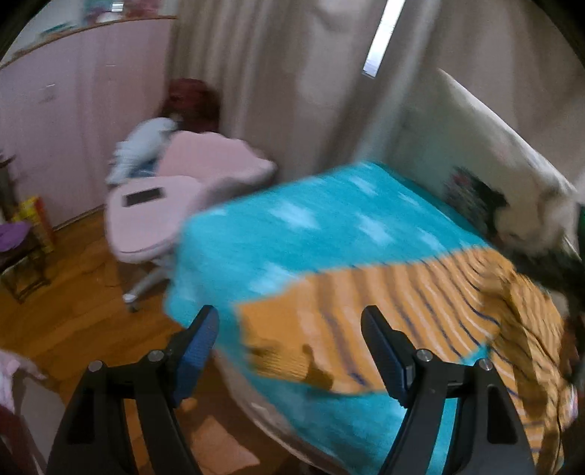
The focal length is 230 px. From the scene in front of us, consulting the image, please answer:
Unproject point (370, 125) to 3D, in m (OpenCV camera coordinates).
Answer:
(0.177, -0.254, 0.454)

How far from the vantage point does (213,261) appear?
205 mm

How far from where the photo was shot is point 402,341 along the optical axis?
7.7cm

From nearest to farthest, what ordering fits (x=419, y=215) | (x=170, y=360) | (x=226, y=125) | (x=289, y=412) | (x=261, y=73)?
1. (x=170, y=360)
2. (x=289, y=412)
3. (x=419, y=215)
4. (x=261, y=73)
5. (x=226, y=125)

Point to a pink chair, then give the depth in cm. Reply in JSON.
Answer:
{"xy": [162, 206], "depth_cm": 67.9}

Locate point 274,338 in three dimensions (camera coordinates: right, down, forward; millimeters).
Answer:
(-12, 65, 138)

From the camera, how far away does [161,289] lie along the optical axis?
875 millimetres

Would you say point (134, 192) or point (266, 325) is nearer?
point (266, 325)

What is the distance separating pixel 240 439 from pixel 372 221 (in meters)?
0.777

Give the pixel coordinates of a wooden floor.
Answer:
(69, 314)

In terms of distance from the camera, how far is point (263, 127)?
77.5cm

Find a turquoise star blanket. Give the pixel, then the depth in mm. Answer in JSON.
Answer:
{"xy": [293, 236], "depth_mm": 251}

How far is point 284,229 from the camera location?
256mm

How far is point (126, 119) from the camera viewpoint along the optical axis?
3.266 ft

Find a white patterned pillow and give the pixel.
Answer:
(518,176)

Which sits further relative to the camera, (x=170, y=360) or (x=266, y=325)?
(x=266, y=325)

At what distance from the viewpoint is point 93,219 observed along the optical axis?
3.418ft

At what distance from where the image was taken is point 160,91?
106.3 cm

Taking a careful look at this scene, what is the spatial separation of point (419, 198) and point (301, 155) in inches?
14.99

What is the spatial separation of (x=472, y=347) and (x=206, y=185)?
61.2 centimetres

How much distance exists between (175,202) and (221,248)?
60.7 centimetres
